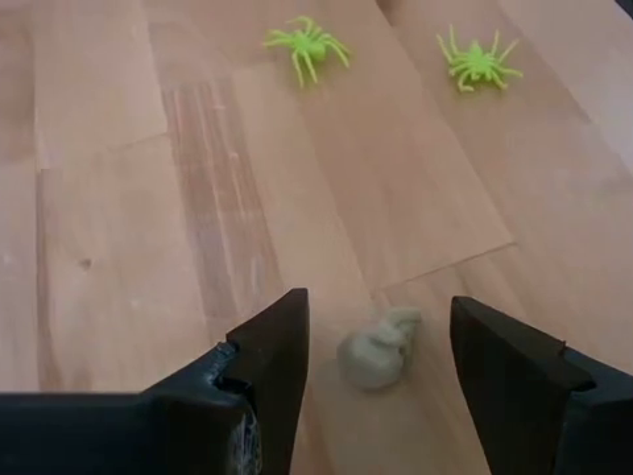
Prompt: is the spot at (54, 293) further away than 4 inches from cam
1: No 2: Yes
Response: 2

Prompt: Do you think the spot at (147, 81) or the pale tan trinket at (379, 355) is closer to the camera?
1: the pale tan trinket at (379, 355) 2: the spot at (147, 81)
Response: 1

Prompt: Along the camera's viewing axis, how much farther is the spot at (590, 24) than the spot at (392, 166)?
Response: 0.9 inches.

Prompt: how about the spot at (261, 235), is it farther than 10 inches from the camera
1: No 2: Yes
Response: 1

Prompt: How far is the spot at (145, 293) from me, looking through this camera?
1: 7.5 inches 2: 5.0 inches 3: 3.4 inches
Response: 2

